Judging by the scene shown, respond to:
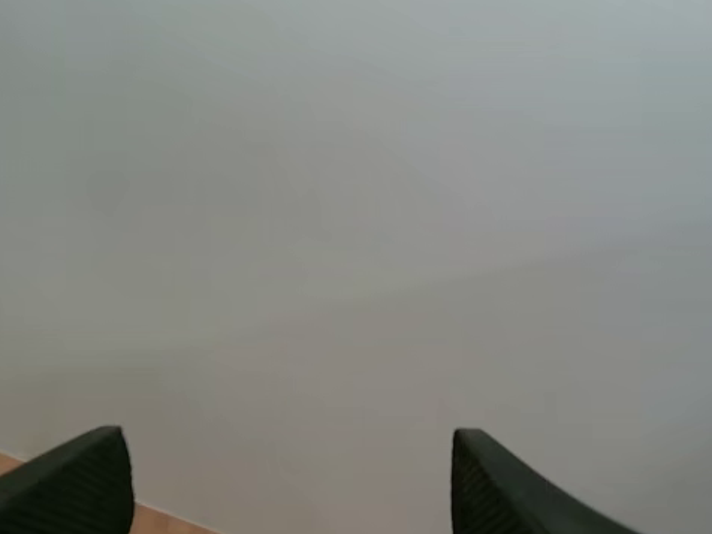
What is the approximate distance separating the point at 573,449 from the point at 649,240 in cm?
19.5

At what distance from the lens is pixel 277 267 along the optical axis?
1.495ft

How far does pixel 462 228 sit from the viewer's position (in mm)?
423

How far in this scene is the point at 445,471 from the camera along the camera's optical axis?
0.518 meters

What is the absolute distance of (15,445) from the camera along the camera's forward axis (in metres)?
0.583

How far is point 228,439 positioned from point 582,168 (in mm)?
384

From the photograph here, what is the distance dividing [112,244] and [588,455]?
43.7 centimetres

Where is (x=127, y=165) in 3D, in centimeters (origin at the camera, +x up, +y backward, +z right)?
(7.6, -43.7, -17.1)

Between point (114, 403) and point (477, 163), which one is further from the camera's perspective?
point (114, 403)

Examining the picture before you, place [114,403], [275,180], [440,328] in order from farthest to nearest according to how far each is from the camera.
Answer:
[114,403] > [440,328] > [275,180]

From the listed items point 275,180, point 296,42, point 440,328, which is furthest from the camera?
point 440,328

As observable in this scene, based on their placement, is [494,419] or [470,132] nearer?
[470,132]

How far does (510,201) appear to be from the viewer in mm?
411

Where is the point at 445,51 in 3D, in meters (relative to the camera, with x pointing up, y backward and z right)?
(0.138, -0.377, 0.057)

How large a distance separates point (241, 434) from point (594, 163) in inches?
14.81

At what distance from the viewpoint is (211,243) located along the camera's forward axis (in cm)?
45.4

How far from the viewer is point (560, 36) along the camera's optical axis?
14.39 inches

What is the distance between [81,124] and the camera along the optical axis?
429 mm

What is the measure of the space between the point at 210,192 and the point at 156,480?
317 millimetres

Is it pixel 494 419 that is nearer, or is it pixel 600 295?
pixel 600 295

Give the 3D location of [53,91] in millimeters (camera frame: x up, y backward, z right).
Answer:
(126, -422, -219)

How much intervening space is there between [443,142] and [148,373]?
0.328 m

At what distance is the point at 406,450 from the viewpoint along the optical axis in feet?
1.687
